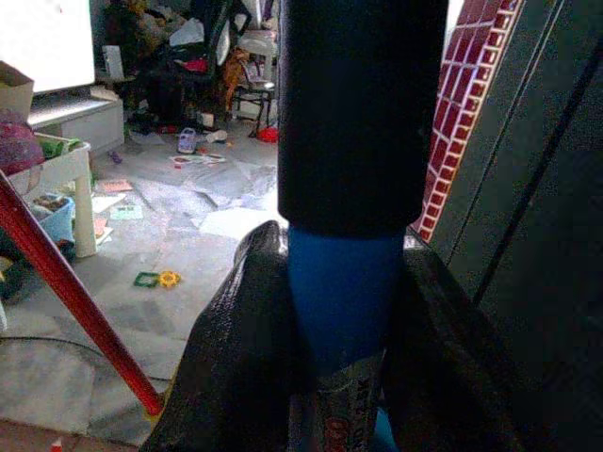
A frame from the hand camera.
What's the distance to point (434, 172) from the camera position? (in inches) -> 21.3 in.
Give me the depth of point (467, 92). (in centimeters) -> 47.5 cm.
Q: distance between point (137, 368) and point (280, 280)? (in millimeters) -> 501 mm.
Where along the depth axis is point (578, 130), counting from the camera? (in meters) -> 0.427 m.
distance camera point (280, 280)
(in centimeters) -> 6.6 cm.
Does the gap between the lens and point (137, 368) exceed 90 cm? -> Nope.
